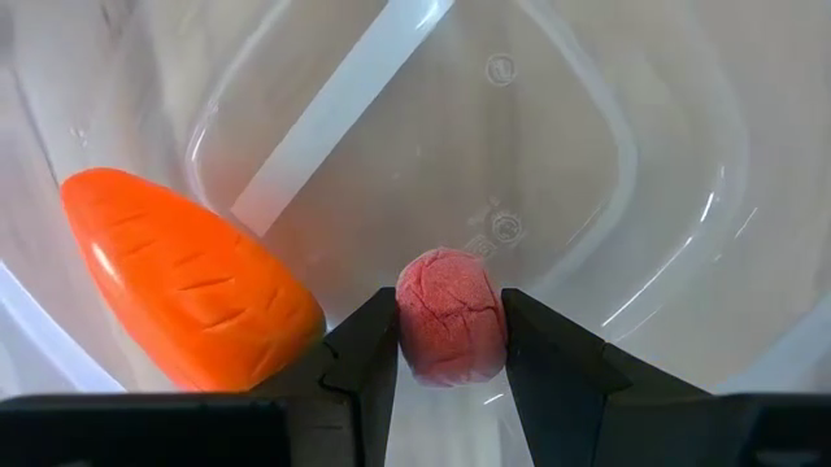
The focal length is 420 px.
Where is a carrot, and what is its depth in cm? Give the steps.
Position in the image: (212, 305)
Endpoints: (125, 327), (228, 223)
Size in pixels = √((228 - 125)² + (327 - 223)²) = 146 px
Actual size ≈ 3.0 cm
Depth = focal length · actual size / size in pixels = 420 · 3.0 / 146 = 8.6 cm
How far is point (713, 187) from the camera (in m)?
0.112
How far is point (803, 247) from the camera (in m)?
0.114
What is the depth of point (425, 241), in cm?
12.5
